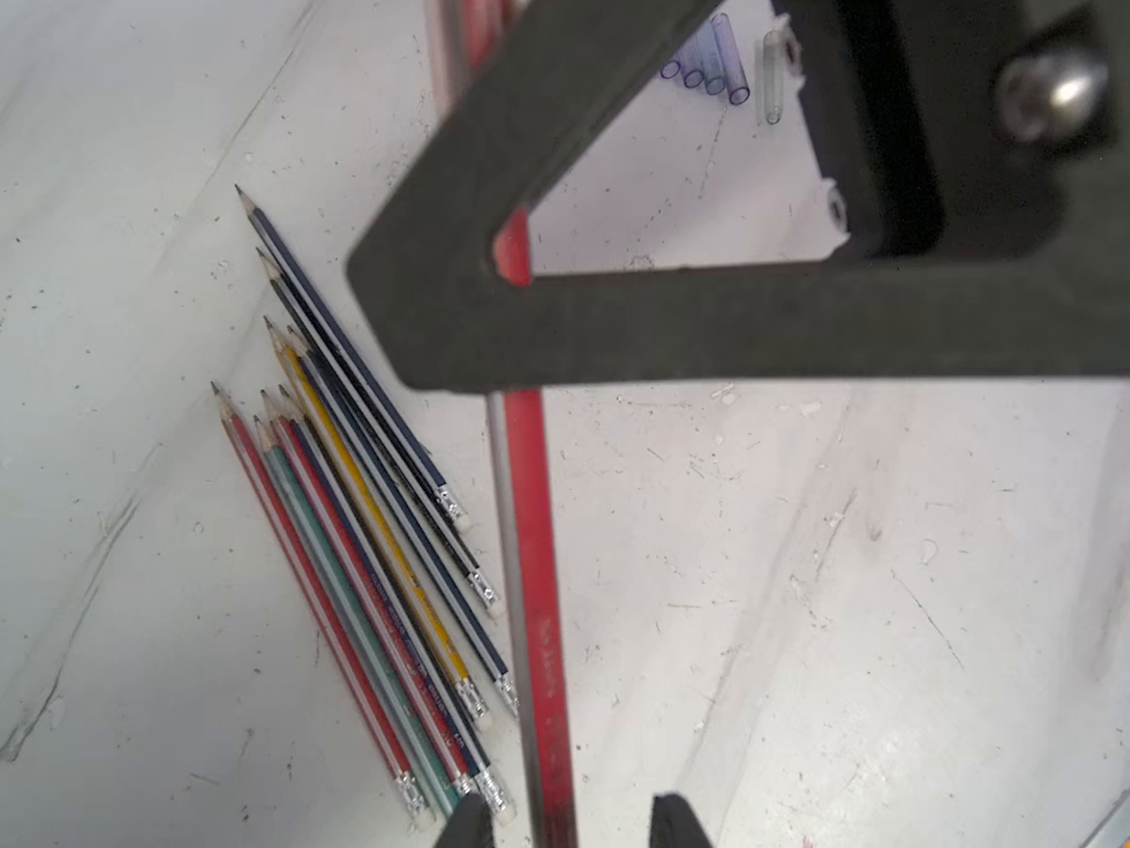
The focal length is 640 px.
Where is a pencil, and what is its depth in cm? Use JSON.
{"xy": [392, 752], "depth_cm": 23.4}
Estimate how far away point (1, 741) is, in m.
0.23
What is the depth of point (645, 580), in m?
0.26
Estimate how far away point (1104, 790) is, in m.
0.25
